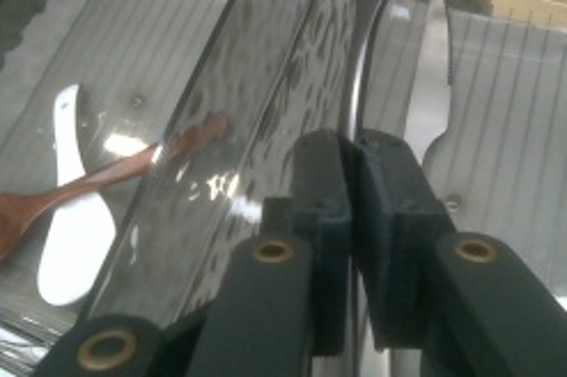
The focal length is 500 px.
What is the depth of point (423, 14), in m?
0.282
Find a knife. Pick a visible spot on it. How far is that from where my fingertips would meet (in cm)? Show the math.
Where the fingertips would meet: at (342, 165), depth ≈ 11.2 cm
Knife: at (430, 106), depth ≈ 25.8 cm
Ahead = object depth - fingertip depth = 25.8 - 11.2 = 14.6 cm
Right of the fingertips ≈ 5.7 cm
Down from the fingertips ≈ -2.1 cm
Distance = √(ahead² + right² + down²) = √(14.6² + 5.7² + (-2.1)²) = 15.8 cm
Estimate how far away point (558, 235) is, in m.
0.224
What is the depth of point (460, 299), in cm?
6.1
